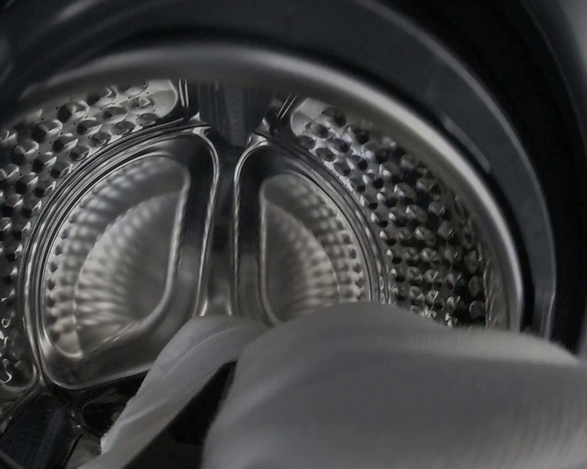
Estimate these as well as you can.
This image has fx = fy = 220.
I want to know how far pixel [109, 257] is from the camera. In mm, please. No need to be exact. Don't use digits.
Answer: one hundred eighty-four millimetres
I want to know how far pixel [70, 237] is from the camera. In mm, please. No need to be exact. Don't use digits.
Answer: one hundred fifty-nine millimetres
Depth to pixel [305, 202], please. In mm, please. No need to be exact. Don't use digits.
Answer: two hundred fifty-seven millimetres
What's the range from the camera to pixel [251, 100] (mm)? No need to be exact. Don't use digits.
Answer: one hundred thirty-one millimetres
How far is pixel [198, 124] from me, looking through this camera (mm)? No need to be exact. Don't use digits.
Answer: one hundred ninety-eight millimetres
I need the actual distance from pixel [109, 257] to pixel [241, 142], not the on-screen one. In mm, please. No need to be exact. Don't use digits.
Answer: one hundred eighty-one millimetres
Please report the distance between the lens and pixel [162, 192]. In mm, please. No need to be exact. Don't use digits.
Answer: one hundred ninety-seven millimetres
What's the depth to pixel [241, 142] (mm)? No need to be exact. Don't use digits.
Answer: one hundred seventy-seven millimetres
